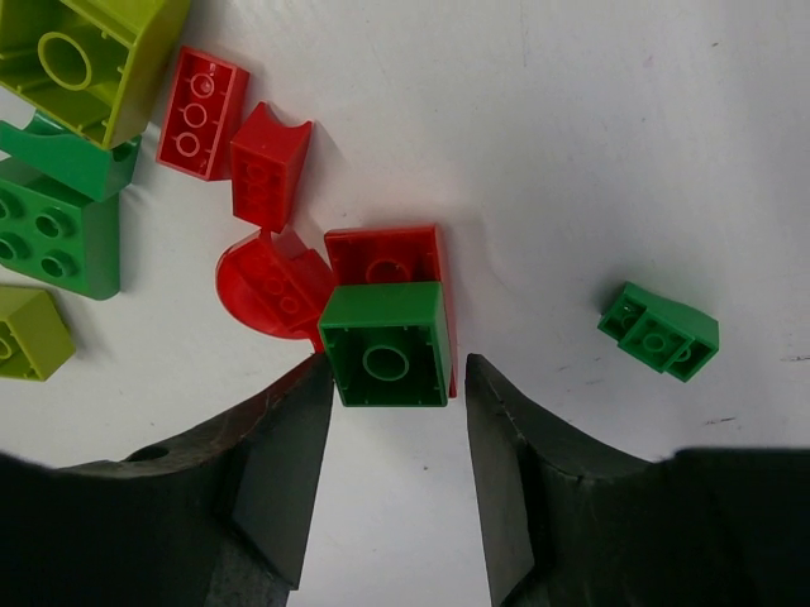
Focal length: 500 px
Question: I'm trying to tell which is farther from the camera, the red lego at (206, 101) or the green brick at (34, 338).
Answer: The green brick.

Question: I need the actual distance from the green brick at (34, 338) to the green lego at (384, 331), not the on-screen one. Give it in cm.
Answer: Estimated: 14.8 cm.

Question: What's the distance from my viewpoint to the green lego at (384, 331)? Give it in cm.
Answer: I'd say 13.4 cm.

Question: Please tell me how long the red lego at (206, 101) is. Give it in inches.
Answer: It comes to about 1.2 in.

